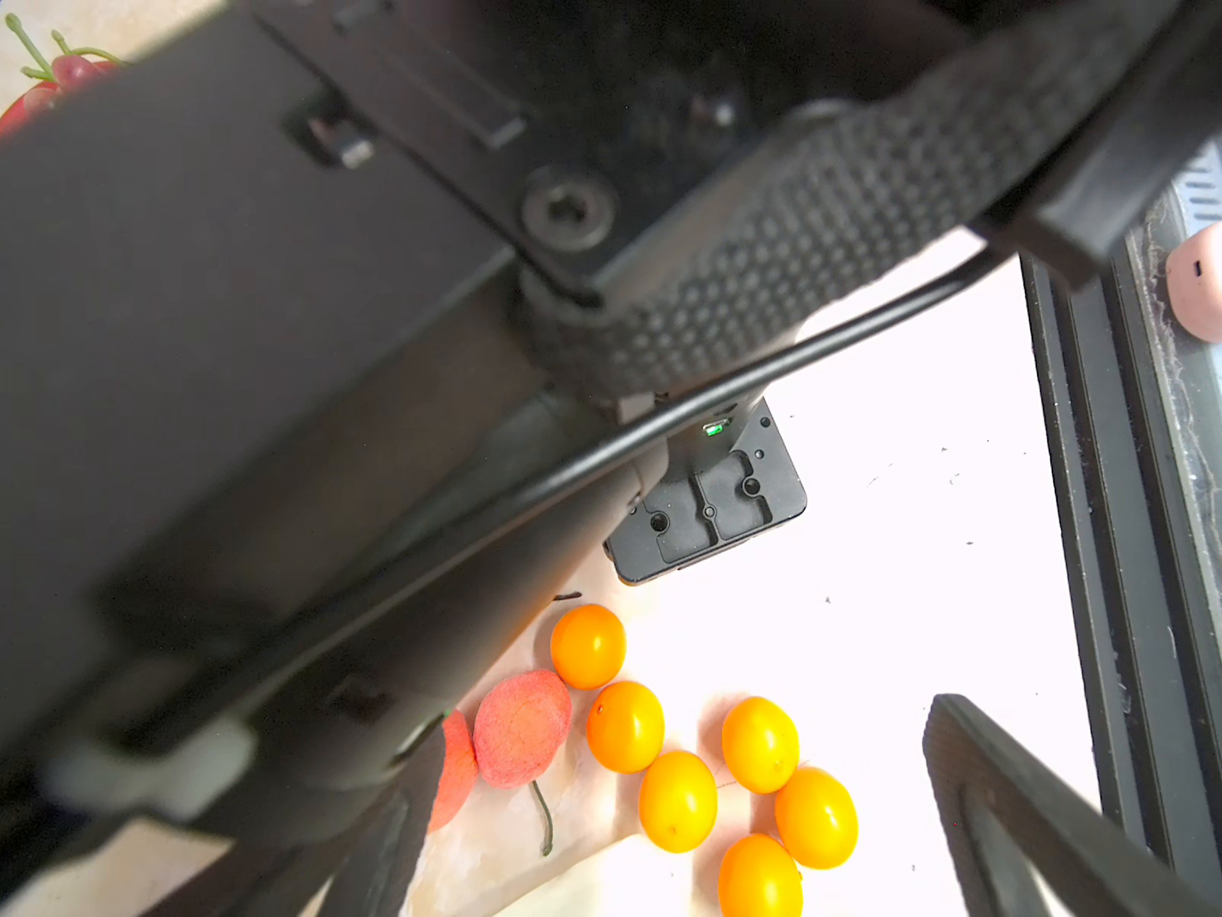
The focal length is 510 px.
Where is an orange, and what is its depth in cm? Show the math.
Pixel: (679, 788)
Edges: (638, 802), (716, 802)
Apparent span = 716 - 638 = 78 px
True span ~ 3.1 cm
Depth = focal length * true span / apparent span = 510 * 3.1 / 78 = 20.3 cm
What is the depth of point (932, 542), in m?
0.258
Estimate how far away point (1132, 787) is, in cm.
22.7
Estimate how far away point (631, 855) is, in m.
0.210
